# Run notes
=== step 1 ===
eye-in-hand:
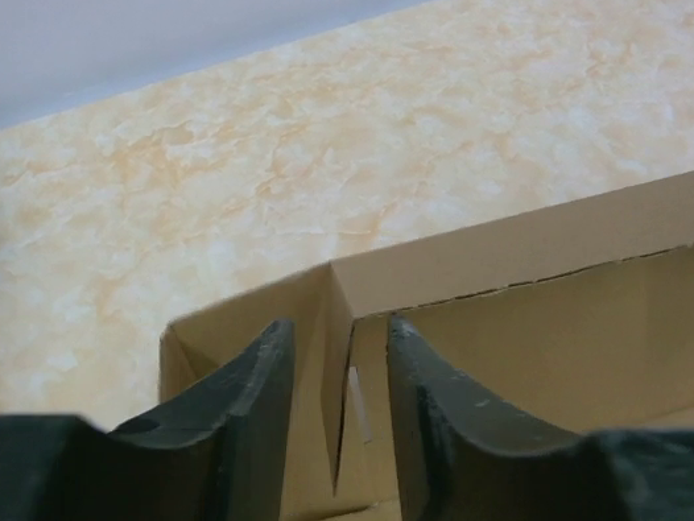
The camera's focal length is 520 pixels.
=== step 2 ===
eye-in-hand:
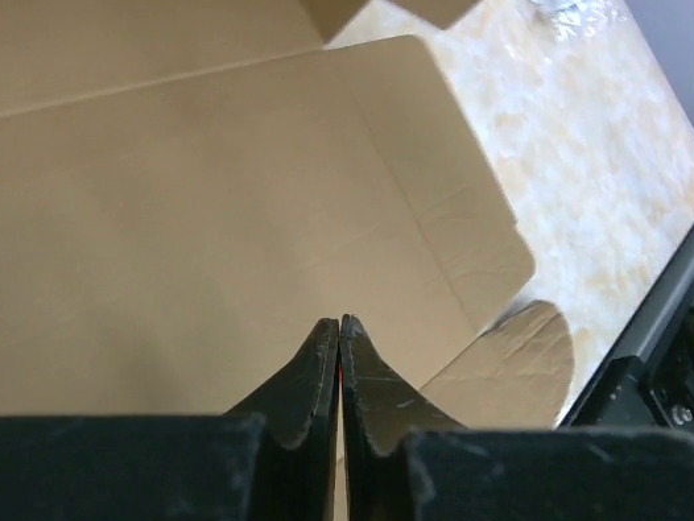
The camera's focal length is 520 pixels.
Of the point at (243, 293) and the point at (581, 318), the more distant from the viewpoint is the point at (581, 318).
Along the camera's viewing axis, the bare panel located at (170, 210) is 21 cm out.
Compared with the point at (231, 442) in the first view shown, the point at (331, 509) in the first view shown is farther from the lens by 21 cm.
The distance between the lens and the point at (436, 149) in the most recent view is 31 cm.
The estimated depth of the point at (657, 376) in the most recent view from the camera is 37 cm.
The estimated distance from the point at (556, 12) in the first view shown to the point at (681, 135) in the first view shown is 20 cm.
